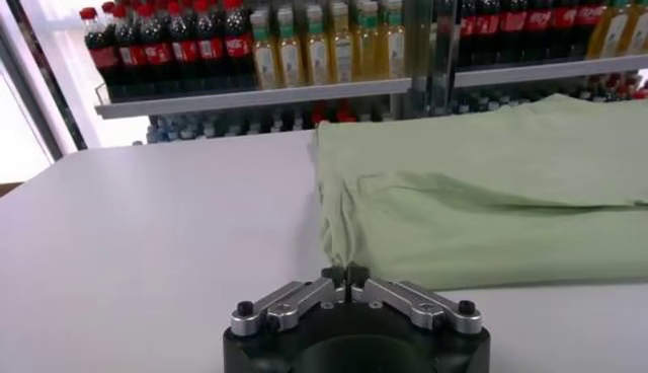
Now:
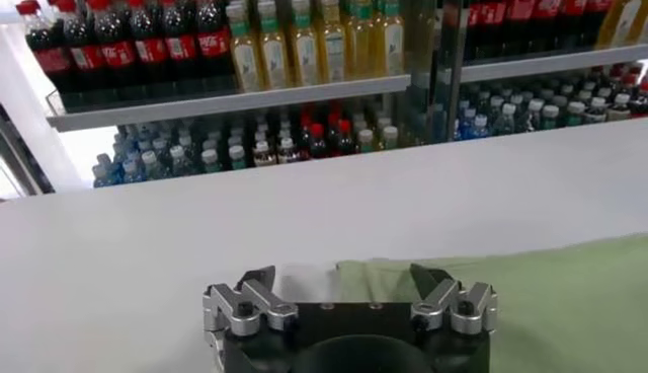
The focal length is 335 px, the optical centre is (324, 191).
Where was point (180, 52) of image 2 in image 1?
[210, 52]
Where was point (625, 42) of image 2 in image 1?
[614, 53]
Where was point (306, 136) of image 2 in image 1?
hidden
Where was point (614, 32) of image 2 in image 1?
[602, 45]
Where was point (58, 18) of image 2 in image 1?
[109, 23]
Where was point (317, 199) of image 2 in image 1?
[308, 153]
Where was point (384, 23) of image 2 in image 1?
[388, 32]
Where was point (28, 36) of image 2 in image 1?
[86, 38]
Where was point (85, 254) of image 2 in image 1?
[139, 182]
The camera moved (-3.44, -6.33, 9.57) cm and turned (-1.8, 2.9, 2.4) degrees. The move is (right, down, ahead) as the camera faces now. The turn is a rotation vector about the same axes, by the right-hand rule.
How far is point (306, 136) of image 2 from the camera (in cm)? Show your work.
Same point in image 1: hidden, so can't triangulate
Depth ≈ 92.8 cm
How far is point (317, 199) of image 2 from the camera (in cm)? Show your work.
Same point in image 1: (308, 153)
Lens distortion: small
With the camera's turn undone = (308, 153) rotated by (1.8, -2.9, -2.4) degrees = (289, 143)
Shift in y = 143 - 199 = -56 px
Pixels from centre = 143 - 191 = -48 px
Depth = (focal length · move down - pixels from centre · move ahead) / shift = (335 · (-6.33) - (-48) · 9.57) / (-56) = (-2120.55 - (-459.36)) / (-56) = -1661.19 / (-56) = 29.7 cm
